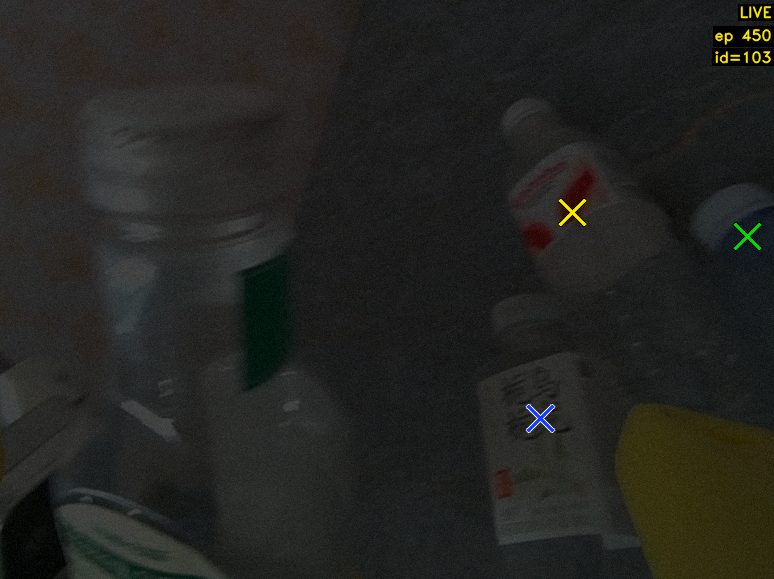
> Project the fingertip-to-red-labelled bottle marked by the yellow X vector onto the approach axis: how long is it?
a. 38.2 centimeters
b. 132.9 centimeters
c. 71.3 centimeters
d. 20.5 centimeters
d
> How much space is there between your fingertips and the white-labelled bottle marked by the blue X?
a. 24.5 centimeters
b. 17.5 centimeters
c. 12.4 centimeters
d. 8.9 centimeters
a
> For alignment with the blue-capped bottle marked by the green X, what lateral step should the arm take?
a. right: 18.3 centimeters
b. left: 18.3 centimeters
a
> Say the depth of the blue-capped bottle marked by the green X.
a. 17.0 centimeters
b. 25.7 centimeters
b
